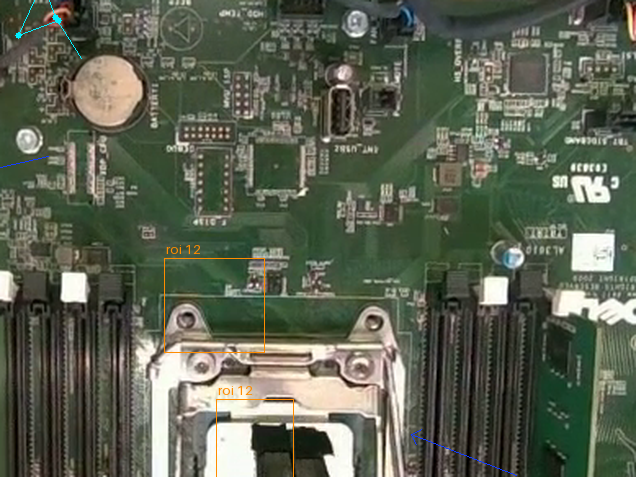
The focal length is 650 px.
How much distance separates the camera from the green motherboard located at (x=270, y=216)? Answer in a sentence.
I'd estimate 0.194 meters.

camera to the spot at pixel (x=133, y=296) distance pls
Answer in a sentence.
I'd say 0.191 meters.

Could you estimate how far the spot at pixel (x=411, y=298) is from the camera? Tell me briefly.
Roughly 0.202 meters from the viewpoint.

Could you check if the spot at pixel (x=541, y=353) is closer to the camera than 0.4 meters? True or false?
true

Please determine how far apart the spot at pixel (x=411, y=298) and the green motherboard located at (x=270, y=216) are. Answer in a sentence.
That's roughly 0.050 meters.

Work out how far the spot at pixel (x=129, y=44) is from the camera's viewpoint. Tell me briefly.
Around 0.183 meters.

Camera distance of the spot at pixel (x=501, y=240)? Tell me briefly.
About 0.203 meters from the camera.

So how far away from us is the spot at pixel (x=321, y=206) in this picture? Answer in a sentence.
I'd estimate 0.195 meters.

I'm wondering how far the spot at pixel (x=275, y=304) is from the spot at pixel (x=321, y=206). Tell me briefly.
Somewhere around 0.033 meters.

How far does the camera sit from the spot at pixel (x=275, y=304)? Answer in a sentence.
It's about 0.197 meters away.

